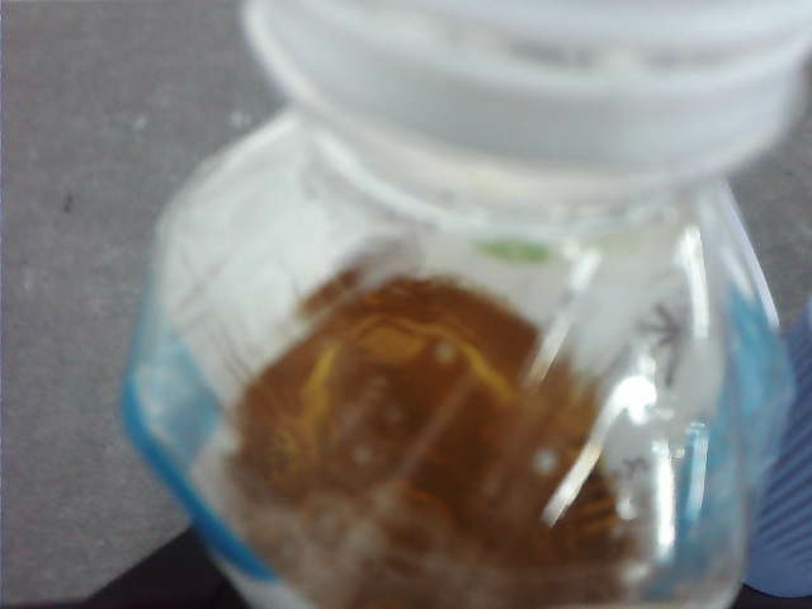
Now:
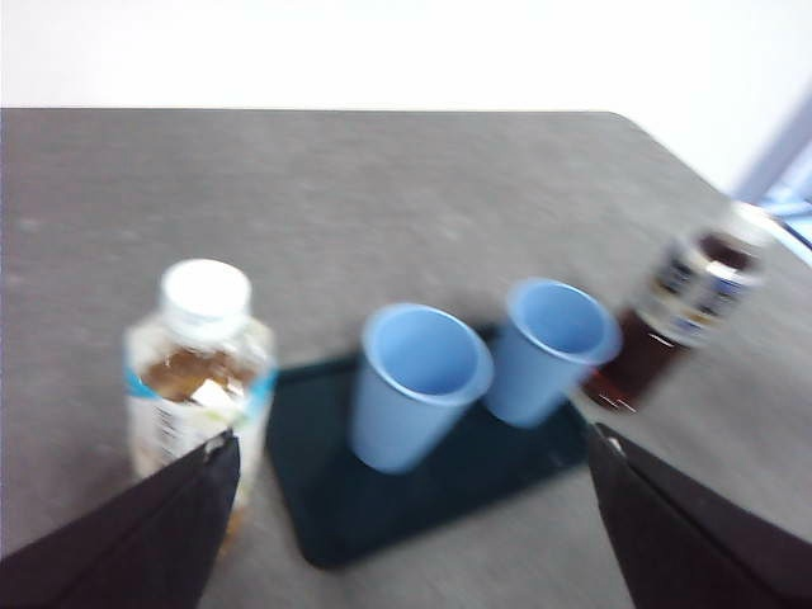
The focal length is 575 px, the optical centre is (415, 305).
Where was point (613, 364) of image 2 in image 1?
out of view
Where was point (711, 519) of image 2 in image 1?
on the gripper
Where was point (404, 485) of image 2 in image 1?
out of view
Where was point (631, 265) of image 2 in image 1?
out of view
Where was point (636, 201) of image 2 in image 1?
out of view
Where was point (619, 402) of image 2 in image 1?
out of view
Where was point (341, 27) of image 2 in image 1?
out of view
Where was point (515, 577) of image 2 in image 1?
out of view
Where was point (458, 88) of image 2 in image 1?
out of view
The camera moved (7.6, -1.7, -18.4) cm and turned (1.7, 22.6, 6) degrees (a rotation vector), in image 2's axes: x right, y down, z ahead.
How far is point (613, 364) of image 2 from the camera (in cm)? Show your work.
Match in image 1: out of view, so can't triangulate
Estimated depth ≈ 51.4 cm
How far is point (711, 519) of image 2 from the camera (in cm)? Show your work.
Match in image 1: it moves with the camera, so can't triangulate
Estimated depth ≈ 8.2 cm
